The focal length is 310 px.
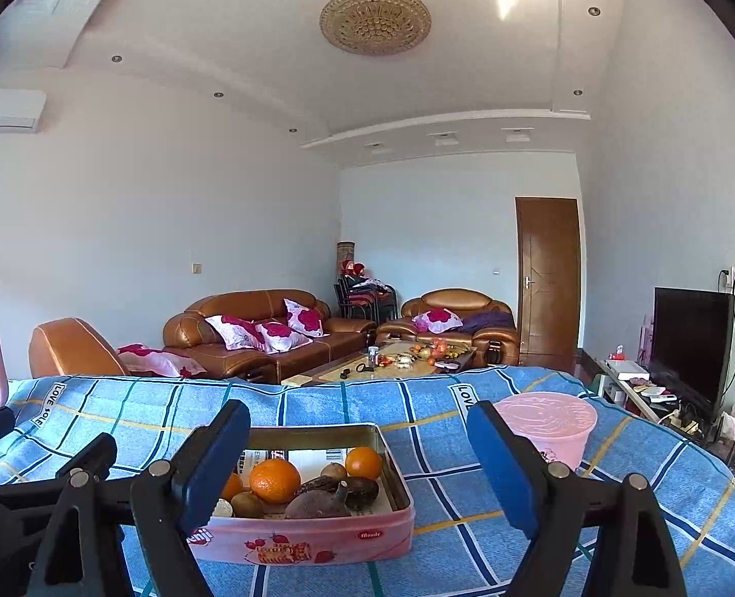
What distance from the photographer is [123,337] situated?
1893 millimetres

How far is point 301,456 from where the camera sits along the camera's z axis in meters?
0.31

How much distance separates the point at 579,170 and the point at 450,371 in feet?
12.36

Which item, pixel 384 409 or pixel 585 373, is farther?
pixel 585 373

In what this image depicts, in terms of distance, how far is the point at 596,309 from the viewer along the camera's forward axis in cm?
314.2

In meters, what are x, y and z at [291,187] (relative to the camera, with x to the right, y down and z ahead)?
(-0.971, -1.452, 3.798)

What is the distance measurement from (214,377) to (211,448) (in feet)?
6.32

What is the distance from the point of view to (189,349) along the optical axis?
6.768ft

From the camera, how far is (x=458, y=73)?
2.35m

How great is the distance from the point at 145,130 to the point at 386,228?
346.5 cm

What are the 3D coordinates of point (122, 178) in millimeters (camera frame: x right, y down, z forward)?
(-1954, -1019, 1815)

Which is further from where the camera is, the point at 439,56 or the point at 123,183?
the point at 439,56

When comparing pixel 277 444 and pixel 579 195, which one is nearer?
pixel 277 444

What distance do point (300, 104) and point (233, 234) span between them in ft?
5.38

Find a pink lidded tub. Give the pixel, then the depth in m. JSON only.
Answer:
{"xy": [550, 431], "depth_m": 0.208}

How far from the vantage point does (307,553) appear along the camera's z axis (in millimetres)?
157

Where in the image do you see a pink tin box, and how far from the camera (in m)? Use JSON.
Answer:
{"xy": [313, 533], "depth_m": 0.158}

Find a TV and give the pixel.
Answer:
(692, 344)

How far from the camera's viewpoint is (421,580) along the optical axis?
0.15 m

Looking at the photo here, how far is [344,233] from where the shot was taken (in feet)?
15.88
